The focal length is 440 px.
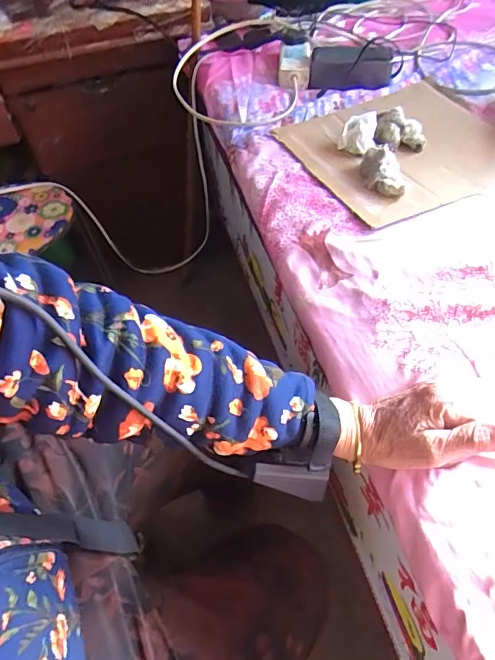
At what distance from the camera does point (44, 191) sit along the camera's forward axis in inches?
38.89

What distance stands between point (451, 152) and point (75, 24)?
2.208 ft

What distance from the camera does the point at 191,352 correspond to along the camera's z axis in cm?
31.1

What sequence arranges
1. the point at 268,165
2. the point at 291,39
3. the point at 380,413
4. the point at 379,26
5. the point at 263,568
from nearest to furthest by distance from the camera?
the point at 380,413
the point at 263,568
the point at 268,165
the point at 291,39
the point at 379,26

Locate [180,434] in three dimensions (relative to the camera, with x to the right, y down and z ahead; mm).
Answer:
(-46, 72, 306)

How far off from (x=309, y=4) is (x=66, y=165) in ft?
2.072

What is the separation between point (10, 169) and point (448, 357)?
0.925 meters

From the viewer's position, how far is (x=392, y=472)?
1.213ft

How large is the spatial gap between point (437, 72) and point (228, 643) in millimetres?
905

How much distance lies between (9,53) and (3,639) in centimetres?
86.0

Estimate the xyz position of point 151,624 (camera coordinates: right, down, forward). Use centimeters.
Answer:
(-8.8, 27.1, 40.8)

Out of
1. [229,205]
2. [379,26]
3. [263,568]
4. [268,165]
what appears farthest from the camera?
[229,205]

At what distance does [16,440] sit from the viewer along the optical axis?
46.5 centimetres

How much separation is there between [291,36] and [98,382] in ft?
2.652

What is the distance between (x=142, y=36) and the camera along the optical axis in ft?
2.635

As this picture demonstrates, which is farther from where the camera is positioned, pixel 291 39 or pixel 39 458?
pixel 291 39

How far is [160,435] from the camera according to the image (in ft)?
1.009

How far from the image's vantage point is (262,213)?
1.897 ft

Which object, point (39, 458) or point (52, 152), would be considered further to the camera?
point (52, 152)

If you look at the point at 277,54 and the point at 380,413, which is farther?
the point at 277,54

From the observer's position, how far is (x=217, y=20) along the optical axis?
33.10 inches

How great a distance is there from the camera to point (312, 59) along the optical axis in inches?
28.76

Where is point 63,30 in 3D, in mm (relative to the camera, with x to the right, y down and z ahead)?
(-323, -526, 781)
